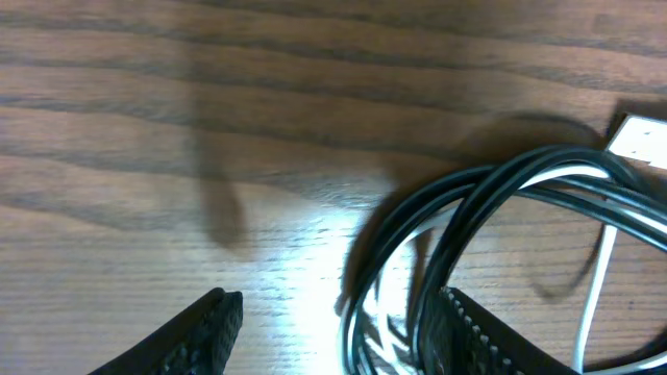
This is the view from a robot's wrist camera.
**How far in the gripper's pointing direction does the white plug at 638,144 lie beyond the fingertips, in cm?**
~2.8 cm

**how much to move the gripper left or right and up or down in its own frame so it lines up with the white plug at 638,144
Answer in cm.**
9.4 cm right, 3.9 cm up

